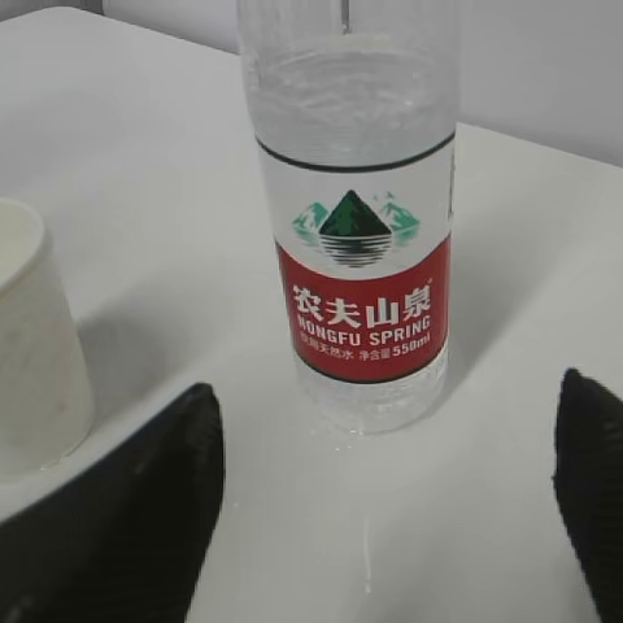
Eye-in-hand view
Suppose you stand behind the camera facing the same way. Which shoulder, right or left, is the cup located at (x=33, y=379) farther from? Right
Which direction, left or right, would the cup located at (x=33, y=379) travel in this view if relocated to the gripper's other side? Right
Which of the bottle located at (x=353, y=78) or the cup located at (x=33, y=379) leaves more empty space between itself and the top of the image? The cup
